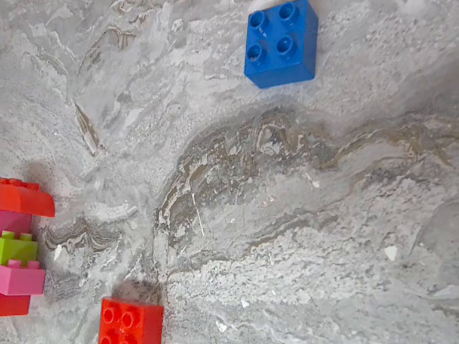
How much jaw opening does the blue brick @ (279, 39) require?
roughly 3.6 cm
